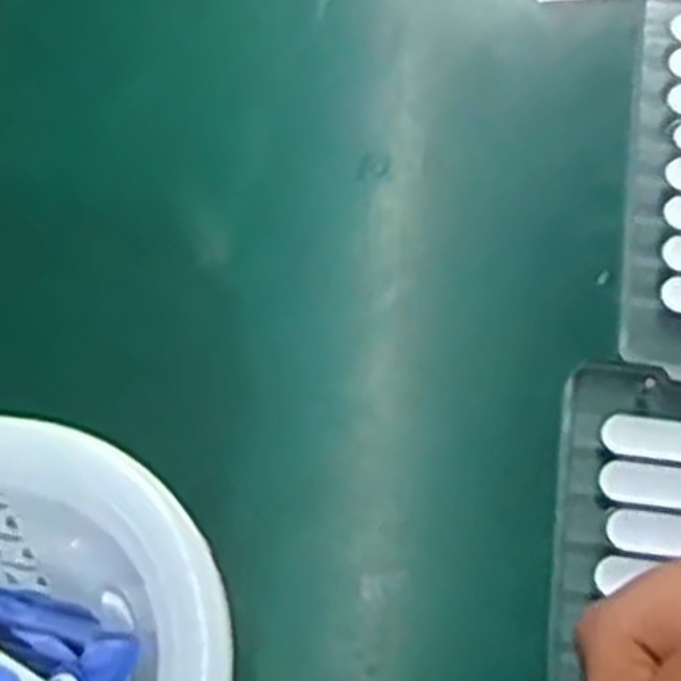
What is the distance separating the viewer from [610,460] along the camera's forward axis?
0.977 feet

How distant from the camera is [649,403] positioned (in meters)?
0.309

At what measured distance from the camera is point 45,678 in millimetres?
260

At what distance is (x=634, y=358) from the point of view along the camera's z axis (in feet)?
1.026

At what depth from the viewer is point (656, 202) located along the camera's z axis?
1.050 feet

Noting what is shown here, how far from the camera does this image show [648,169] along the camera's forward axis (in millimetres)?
323

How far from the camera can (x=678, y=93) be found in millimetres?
331

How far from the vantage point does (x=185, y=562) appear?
21.9 centimetres
